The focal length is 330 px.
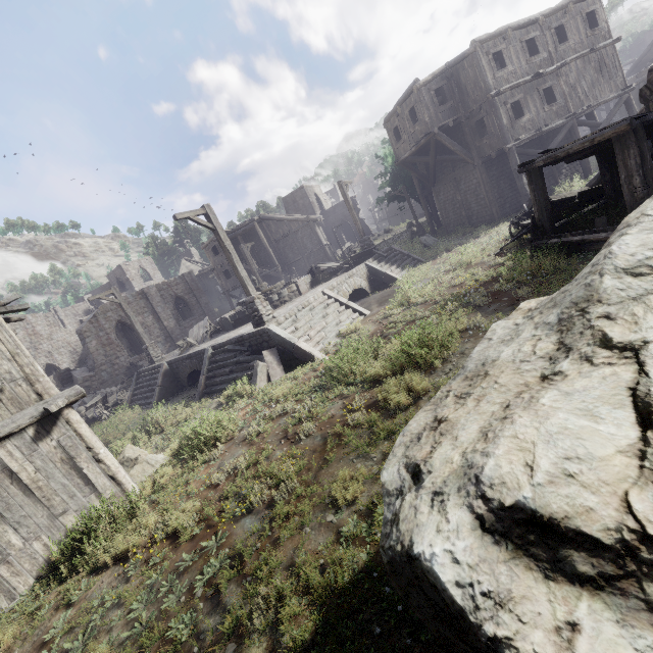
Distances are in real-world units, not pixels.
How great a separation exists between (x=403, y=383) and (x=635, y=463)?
5438 millimetres

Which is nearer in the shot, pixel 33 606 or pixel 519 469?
pixel 519 469

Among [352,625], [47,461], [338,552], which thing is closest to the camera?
[352,625]

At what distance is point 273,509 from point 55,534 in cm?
480

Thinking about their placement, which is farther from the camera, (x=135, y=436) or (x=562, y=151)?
(x=135, y=436)

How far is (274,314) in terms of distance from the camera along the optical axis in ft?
41.3

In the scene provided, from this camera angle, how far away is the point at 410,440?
2.07 meters

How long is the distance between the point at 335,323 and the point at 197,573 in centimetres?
914

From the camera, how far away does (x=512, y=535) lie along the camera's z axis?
125 centimetres

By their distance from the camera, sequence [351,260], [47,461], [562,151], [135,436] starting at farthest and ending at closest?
1. [351,260]
2. [135,436]
3. [562,151]
4. [47,461]

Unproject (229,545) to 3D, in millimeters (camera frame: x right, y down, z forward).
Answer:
(-1364, 3064, 4570)

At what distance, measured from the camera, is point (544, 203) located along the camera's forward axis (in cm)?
982

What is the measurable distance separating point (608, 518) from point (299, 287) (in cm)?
1661

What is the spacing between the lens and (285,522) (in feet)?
14.1

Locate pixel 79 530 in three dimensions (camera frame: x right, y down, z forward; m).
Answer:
(-4.85, 3.99, 6.41)

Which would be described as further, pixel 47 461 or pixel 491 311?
pixel 491 311

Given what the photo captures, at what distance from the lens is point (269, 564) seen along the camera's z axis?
3.86 m

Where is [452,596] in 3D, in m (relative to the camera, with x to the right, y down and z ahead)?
(0.46, 0.98, 1.19)

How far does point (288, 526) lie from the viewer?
4203 millimetres

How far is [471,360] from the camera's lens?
2.64 m

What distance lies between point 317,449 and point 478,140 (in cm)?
2144

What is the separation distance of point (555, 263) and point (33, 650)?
12.5 m

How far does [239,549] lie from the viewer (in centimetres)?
441
